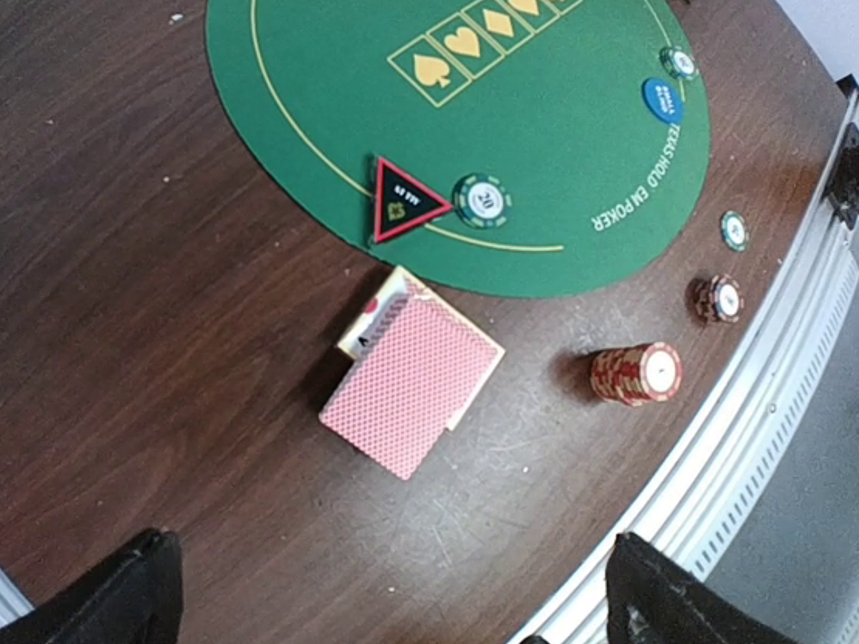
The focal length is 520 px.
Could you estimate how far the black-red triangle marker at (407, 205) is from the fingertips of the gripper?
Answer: Something like 11.0 in.
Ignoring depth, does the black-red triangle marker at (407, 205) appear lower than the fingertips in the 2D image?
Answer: No.
